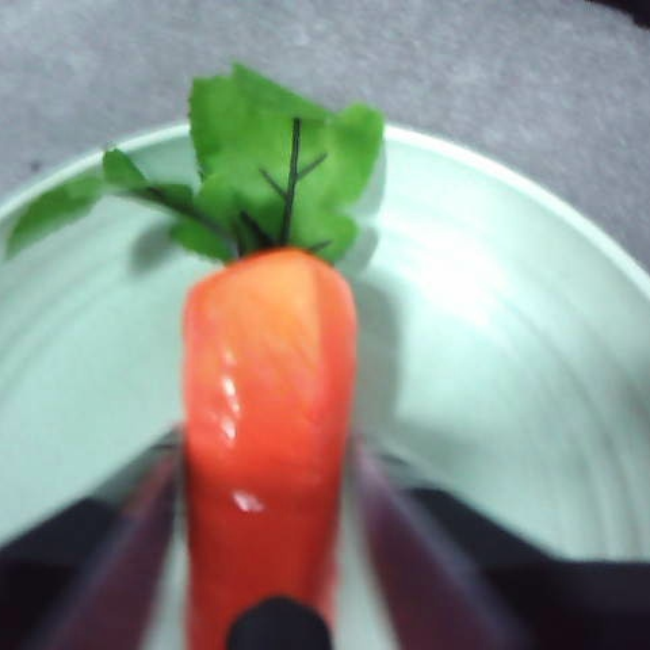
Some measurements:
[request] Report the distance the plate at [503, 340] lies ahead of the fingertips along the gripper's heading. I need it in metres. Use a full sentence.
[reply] The approach depth from the fingertips to the plate at [503, 340] is about 0.022 metres.
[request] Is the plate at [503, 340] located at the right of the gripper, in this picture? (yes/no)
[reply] yes
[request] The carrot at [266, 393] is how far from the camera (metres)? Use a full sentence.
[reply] The distance from the camera to the carrot at [266, 393] is 0.116 metres.
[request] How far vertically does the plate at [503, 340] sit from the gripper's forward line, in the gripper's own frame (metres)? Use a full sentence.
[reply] To bring the jaws onto the plate at [503, 340] vertically in the wrist view, the gripper should travel 0.014 metres up.
